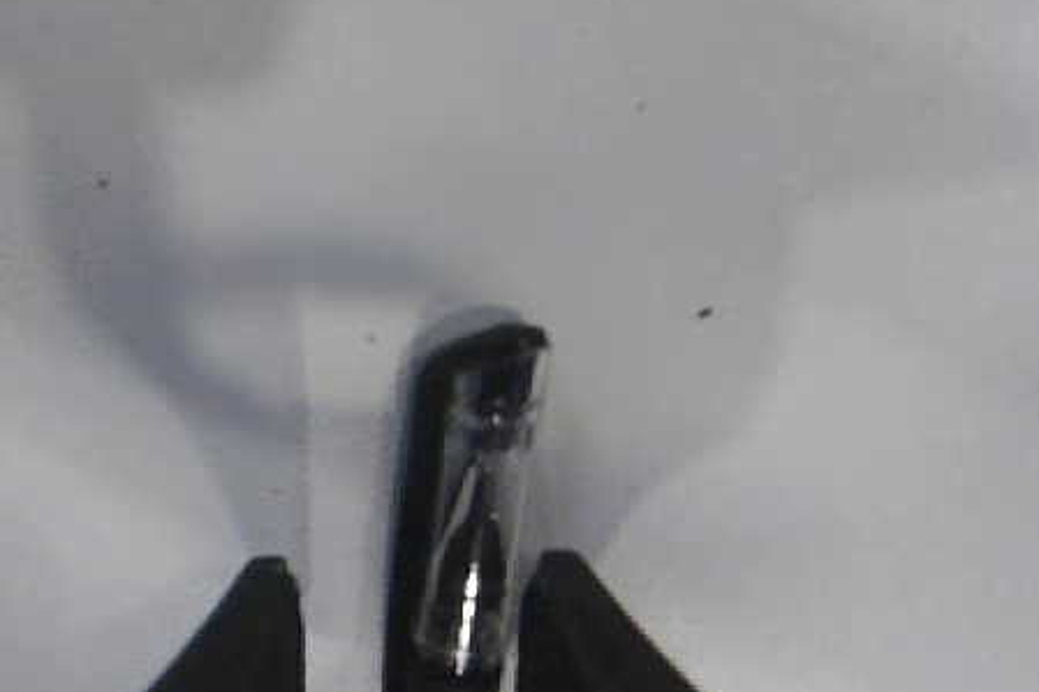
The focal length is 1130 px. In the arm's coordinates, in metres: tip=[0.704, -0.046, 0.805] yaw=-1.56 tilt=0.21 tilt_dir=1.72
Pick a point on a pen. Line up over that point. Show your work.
Pen: at (468, 579)
Spot straight below the gripper: (401, 586)
Offset right in the image ≈ 0.007 m
Offset up in the image ≈ 0.002 m
Image right, in the arm's axes = (cos(yaw), sin(yaw)) = (cos(-1.56), sin(-1.56)) = (0.011, -1.000)
Image up, in the arm's axes = (-sin(yaw), cos(yaw)) = (1.000, 0.011)
Move = offset right × image right + offset up × image up = 0.007 × (0.011, -1.000) + 0.002 × (1.000, 0.011) = (0.002, -0.007) m
Target = tip + move = (0.704, -0.046) + (0.002, -0.007) = (0.706, -0.053) m
Distance to move = √(0.002² + (-0.007)²) = 0.007 m
Lined up before moving (within 0.02 m)? 0.007 < 0.02, so yes
